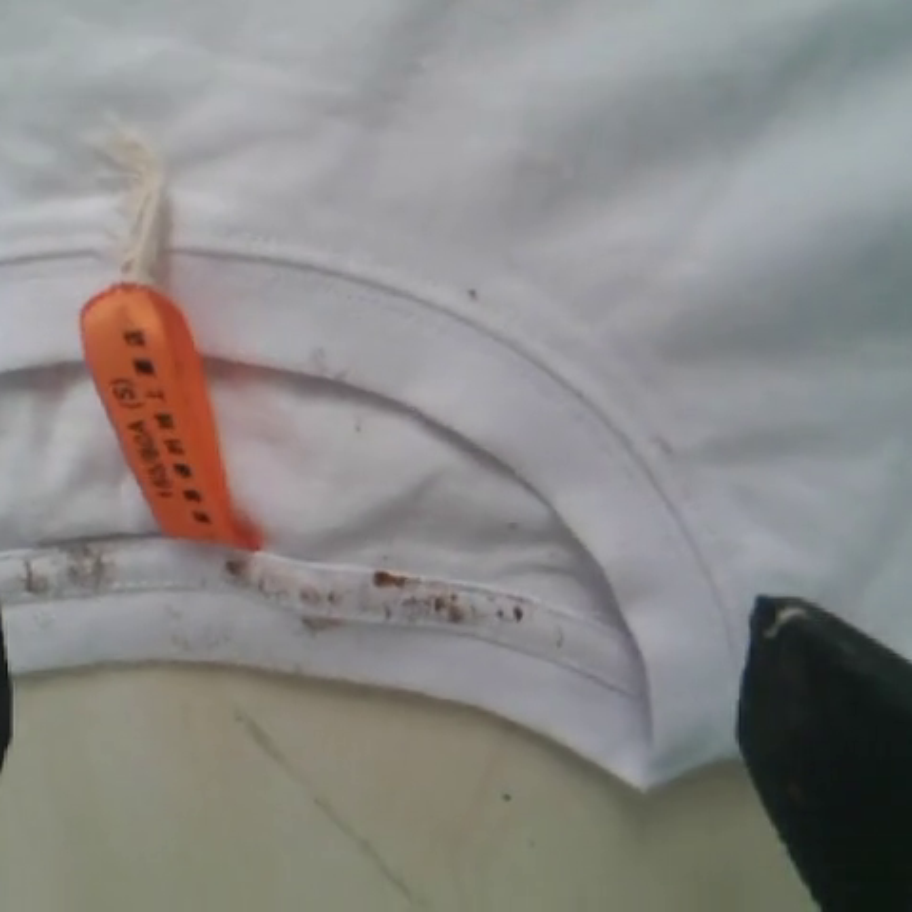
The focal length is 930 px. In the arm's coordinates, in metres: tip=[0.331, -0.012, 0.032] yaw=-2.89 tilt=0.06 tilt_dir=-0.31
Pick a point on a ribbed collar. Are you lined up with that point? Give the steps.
Ribbed collar: pixel (396, 629)
Where the gripper would land: (392, 517)
Offset right in the picture ~ 0.001 m
Offset up in the picture ~ -0.022 m
Picture right, in the arm's axes = (cos(yaw), sin(yaw)) = (cos(-2.89), sin(-2.89)) = (-0.969, -0.249)
Picture up, in the arm's axes = (-sin(yaw), cos(yaw)) = (0.249, -0.969)
Move = offset right * picture right + offset up * picture up = 0.001 * (-0.969, -0.249) + (-0.022) * (0.249, -0.969) = (-0.006, 0.021) m
New position = tip + move = (0.331, -0.012) + (-0.006, 0.021) = (0.325, 0.009) m
Distance to move = sqrt((-0.006)**2 + 0.021**2) = 0.022 m
Lined up (within 0.02 m)? 0.022 >= 0.02, so no
